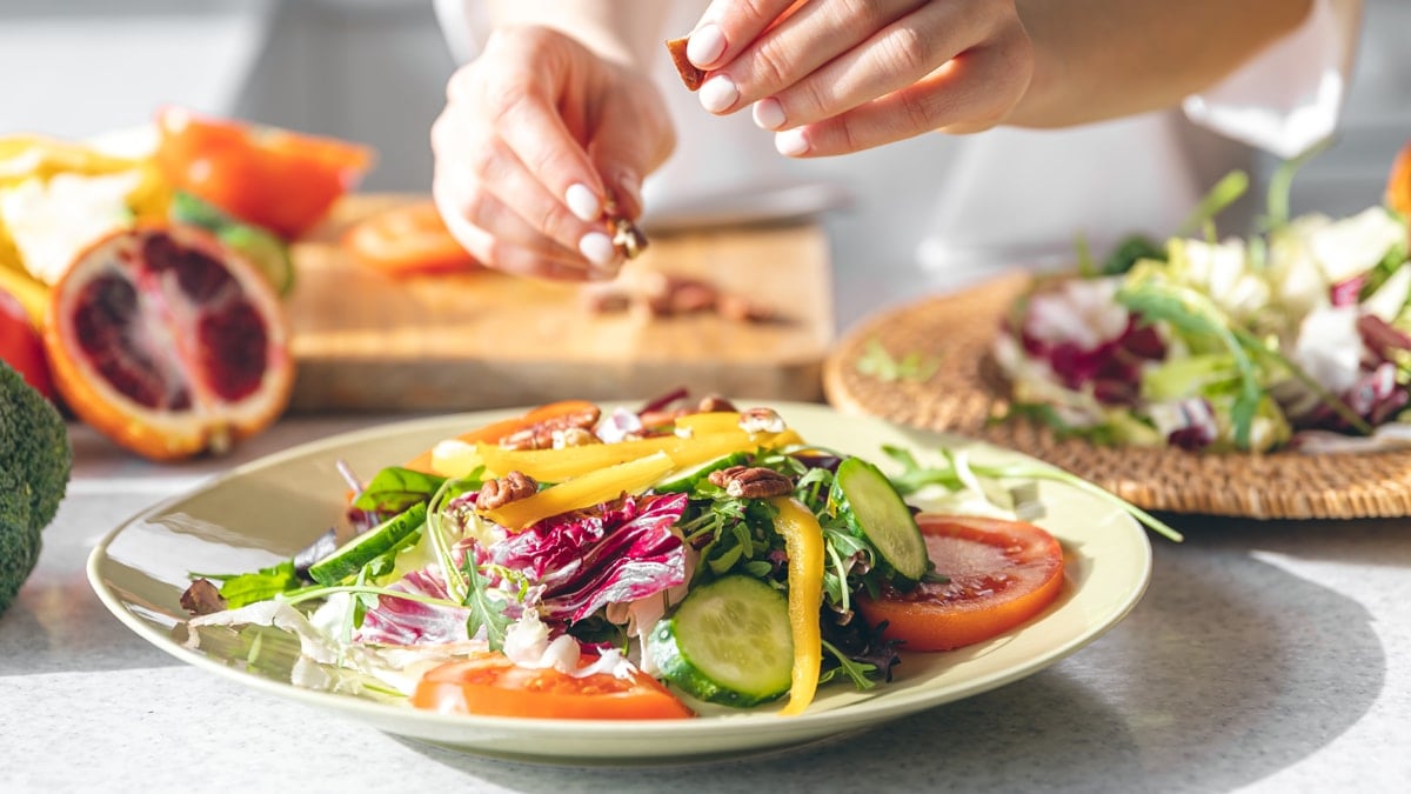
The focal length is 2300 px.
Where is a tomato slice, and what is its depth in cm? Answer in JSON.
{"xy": [542, 693], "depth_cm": 50.1}
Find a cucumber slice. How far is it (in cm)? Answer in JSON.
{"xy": [727, 644], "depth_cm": 52.0}
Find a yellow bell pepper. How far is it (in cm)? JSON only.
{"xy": [620, 454], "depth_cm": 56.3}
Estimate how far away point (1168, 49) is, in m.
0.70
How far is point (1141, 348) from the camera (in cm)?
74.9
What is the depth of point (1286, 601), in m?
0.62
